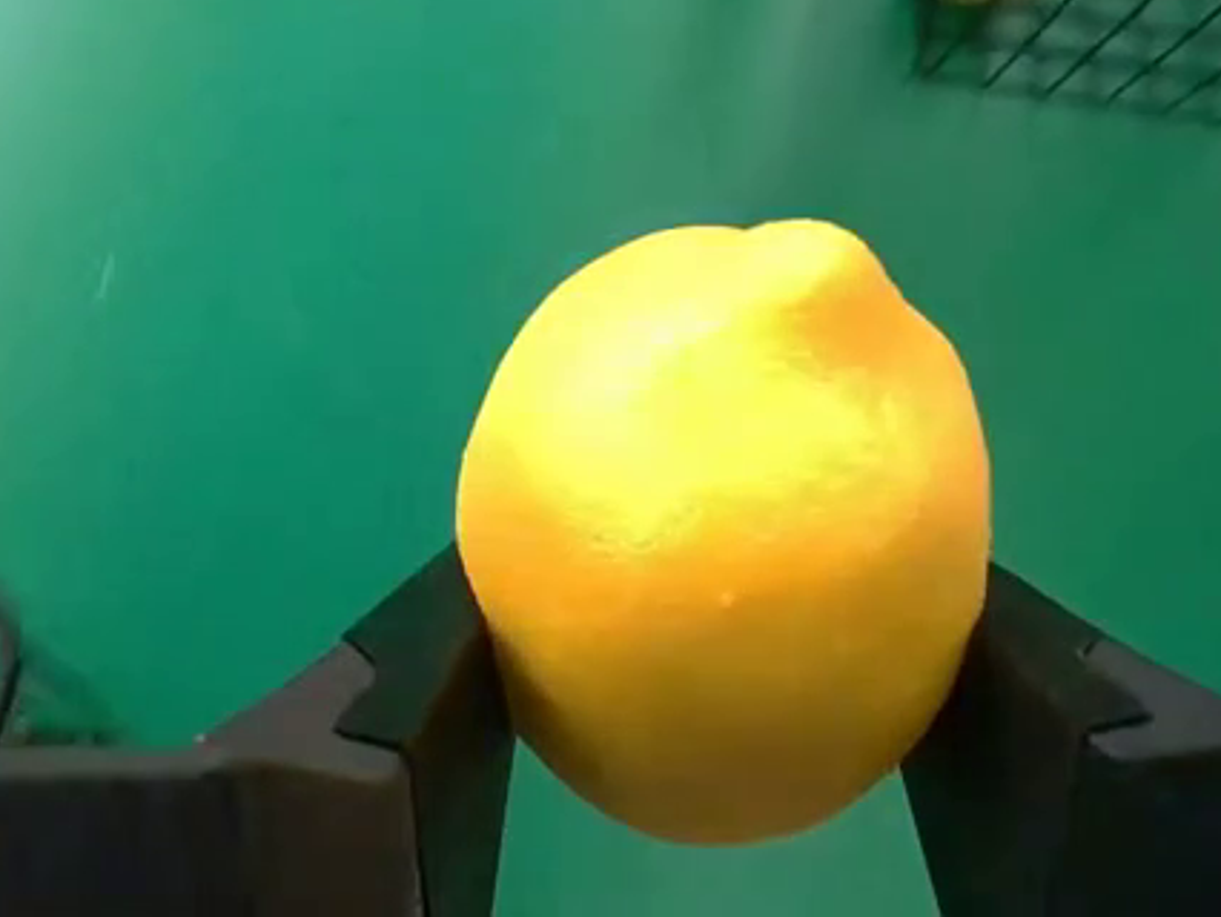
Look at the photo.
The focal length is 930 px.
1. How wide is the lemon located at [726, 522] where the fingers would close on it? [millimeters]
47 millimeters
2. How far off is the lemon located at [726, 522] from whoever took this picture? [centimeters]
7.0 centimeters
